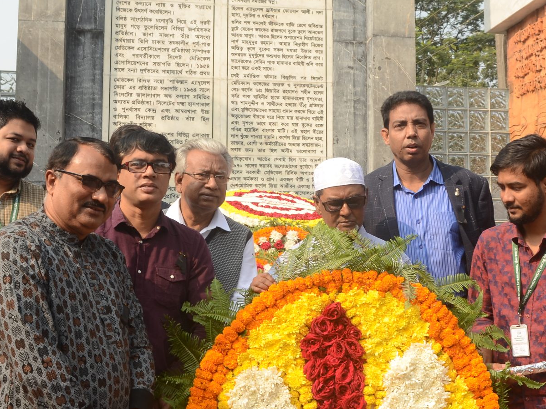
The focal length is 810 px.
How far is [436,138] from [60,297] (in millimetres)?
6901

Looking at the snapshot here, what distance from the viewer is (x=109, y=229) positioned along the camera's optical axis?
3.30m

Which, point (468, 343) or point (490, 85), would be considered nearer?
point (468, 343)

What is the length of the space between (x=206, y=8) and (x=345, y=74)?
48.7 inches

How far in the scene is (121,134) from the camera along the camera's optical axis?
3429 millimetres

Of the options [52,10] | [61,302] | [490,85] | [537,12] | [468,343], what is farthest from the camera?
[490,85]

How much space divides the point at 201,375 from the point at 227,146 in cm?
364

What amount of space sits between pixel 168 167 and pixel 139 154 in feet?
0.47

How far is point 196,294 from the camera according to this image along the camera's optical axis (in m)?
3.24

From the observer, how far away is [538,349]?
10.1ft

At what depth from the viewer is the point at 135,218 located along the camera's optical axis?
328cm

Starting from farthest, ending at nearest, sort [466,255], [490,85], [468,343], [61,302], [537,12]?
1. [490,85]
2. [537,12]
3. [466,255]
4. [468,343]
5. [61,302]

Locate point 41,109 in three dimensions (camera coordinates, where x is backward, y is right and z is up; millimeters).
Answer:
(-6182, -1754, 724)

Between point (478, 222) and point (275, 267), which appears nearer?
point (275, 267)

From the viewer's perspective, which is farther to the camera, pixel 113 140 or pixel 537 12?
pixel 537 12

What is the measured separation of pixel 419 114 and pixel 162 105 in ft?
9.37

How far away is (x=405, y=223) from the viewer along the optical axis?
4.09 m

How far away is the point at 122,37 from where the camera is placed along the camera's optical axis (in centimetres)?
636

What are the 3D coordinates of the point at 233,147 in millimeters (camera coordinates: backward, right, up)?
(-6415, -312, 454)

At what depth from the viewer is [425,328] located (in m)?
3.06

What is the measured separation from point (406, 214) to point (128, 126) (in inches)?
58.9

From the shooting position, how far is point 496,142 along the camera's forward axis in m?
9.10

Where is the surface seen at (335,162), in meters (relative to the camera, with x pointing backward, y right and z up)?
(-3.68, 0.29, 0.19)
